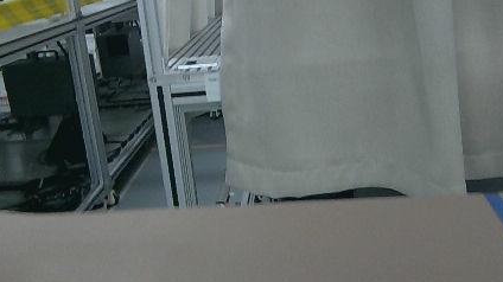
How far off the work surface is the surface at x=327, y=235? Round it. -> approximately 0.00 m
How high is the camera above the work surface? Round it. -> approximately 0.18 m
